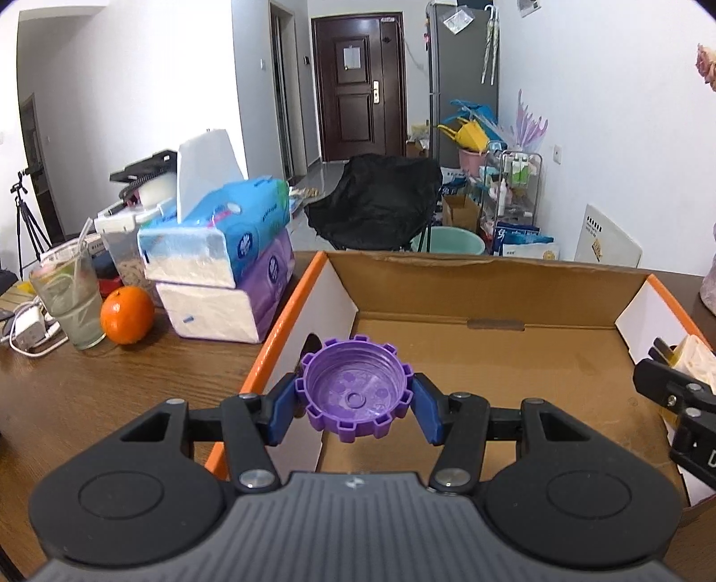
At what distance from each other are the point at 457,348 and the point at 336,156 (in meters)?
4.557

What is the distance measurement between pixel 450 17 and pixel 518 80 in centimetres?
83.7

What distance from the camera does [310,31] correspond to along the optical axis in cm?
331.7

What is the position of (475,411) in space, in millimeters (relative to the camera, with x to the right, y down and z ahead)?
(35, 33, 91)

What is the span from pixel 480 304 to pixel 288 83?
3865 millimetres

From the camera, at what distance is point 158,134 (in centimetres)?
222.0

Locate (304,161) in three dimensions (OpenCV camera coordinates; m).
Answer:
(-0.598, -1.587, 3.616)

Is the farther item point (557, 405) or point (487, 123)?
point (487, 123)

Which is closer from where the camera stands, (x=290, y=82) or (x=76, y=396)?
(x=76, y=396)

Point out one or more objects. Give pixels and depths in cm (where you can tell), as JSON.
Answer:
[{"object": "wooden table", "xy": [89, 394], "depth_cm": 24.0}, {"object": "straw", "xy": [82, 239], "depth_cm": 28.5}, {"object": "adapter", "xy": [695, 362]}, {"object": "purple ridged bottle cap", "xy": [355, 394], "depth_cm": 14.9}, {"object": "open cardboard box", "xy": [492, 286], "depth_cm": 27.9}]

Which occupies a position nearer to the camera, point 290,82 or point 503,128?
point 503,128

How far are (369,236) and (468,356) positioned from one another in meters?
1.119

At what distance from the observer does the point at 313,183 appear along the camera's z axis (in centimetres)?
341.7

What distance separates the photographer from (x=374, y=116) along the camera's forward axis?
3956mm

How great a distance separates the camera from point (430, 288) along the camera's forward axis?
291mm

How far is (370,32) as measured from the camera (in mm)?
3274

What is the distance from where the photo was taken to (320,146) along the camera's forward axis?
4265 mm

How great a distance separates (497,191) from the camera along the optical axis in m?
1.754
